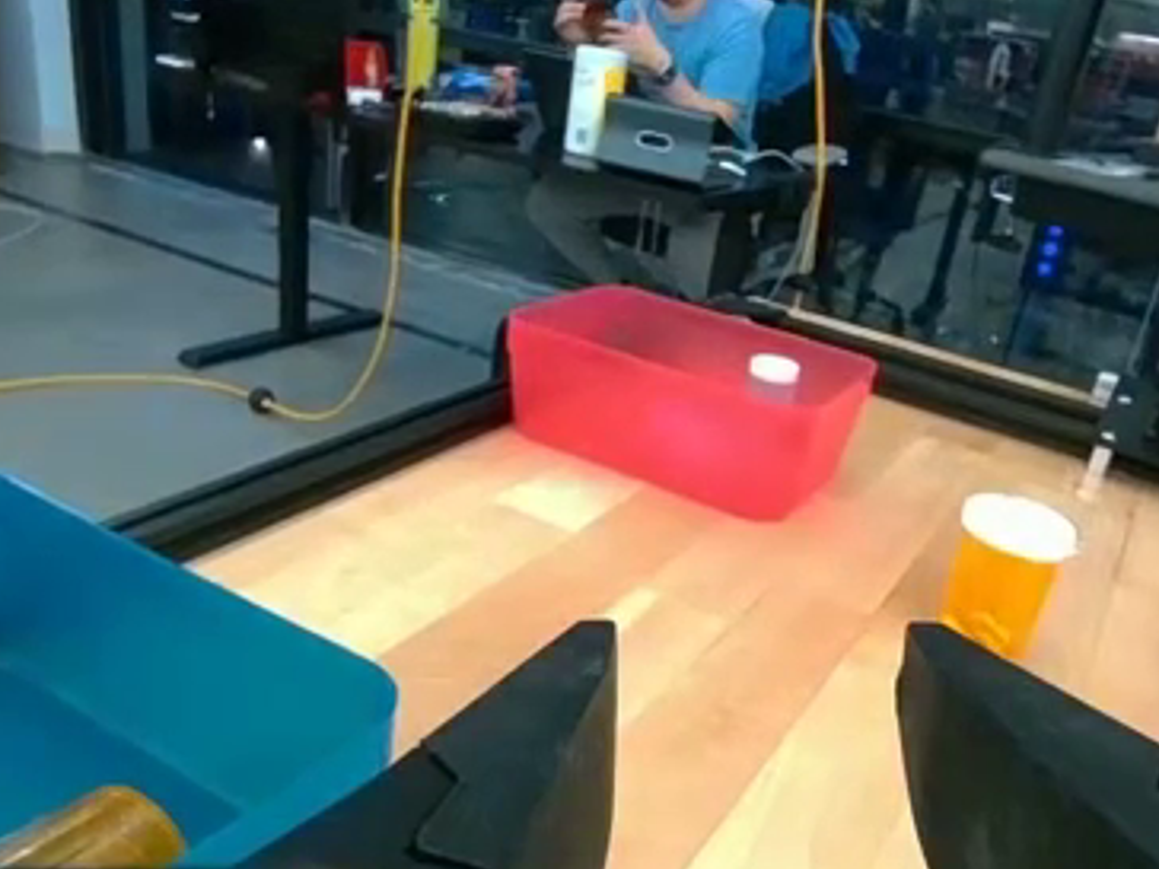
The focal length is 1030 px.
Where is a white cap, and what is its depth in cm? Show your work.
Location: (1020, 526)
Endpoints: (963, 507), (1077, 545)
Size in pixels = sqrt((1077 - 963)^2 + (545 - 507)^2) = 120 px
Real size: about 4.8 cm
Distance from the camera = focal length * real size / size in pixels = 1030 * 4.8 / 120 = 41.2 cm
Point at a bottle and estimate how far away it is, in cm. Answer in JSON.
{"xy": [106, 832], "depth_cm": 23.1}
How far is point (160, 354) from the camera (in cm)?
280.9
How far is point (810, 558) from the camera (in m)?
0.52
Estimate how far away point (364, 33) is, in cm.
244.3
